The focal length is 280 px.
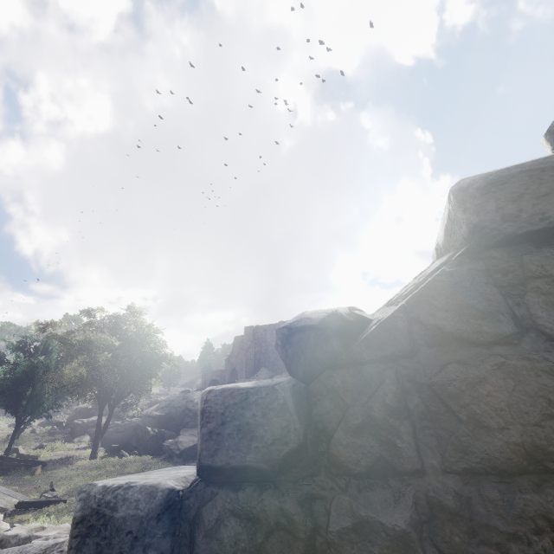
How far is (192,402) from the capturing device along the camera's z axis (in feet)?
108

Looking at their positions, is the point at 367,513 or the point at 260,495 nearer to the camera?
the point at 367,513

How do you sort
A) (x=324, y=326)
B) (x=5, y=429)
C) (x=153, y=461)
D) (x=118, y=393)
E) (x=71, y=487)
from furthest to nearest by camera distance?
(x=5, y=429) → (x=118, y=393) → (x=153, y=461) → (x=71, y=487) → (x=324, y=326)

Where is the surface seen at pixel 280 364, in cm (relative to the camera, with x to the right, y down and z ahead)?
(46, 1046, 3297)

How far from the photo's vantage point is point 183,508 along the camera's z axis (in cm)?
141

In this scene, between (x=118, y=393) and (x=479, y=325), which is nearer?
(x=479, y=325)

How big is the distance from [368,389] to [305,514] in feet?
2.03

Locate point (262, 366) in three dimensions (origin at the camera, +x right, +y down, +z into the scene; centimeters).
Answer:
(-172, 1081, 3344)

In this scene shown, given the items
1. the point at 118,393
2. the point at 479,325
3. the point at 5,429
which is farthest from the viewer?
the point at 5,429

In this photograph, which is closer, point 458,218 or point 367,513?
point 367,513

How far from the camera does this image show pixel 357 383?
138cm

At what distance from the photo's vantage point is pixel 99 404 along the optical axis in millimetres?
24625

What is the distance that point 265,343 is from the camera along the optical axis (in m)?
34.6

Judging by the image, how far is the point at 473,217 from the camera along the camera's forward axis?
1505mm

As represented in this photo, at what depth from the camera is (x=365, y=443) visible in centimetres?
127

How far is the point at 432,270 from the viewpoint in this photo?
5.58 ft

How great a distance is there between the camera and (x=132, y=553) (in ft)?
4.50

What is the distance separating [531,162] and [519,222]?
380mm

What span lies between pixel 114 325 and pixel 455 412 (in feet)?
97.2

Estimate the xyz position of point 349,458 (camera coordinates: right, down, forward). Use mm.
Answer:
(332, 832, 1271)

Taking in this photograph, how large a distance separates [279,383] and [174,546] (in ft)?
3.03

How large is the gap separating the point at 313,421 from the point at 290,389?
0.18 m

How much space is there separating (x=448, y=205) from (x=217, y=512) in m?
2.11
